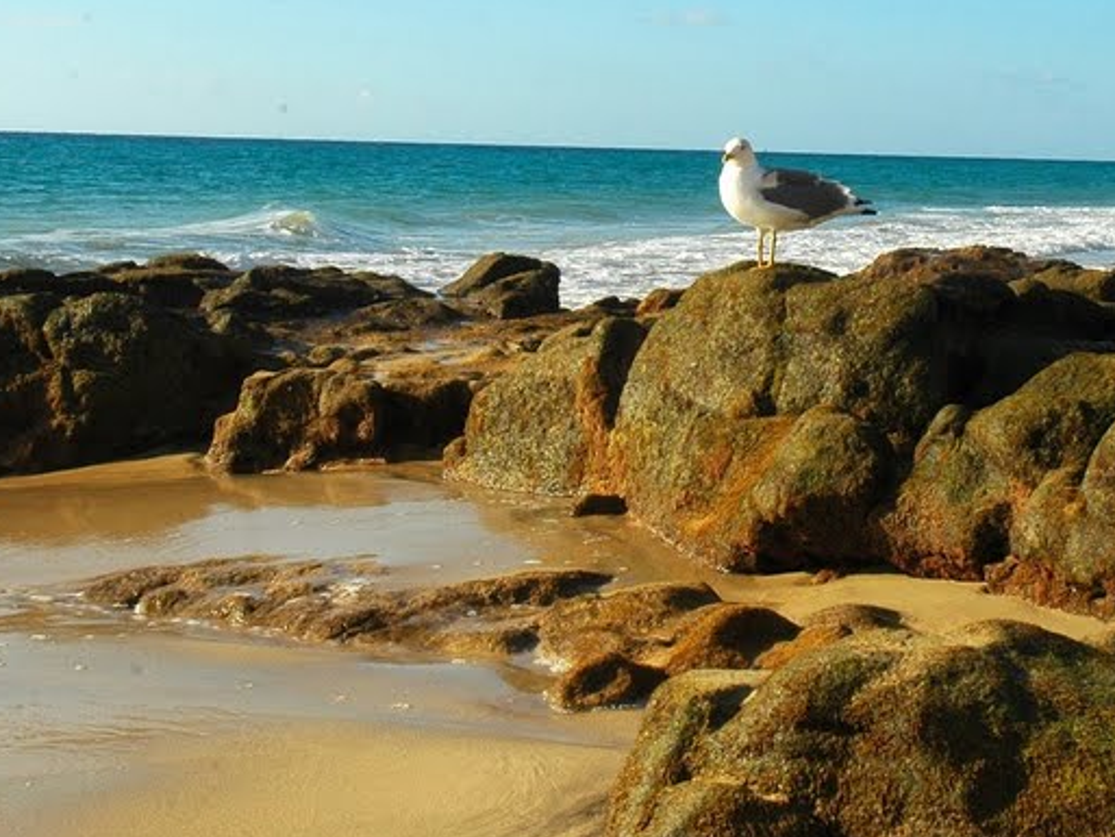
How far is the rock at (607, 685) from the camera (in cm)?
608.6
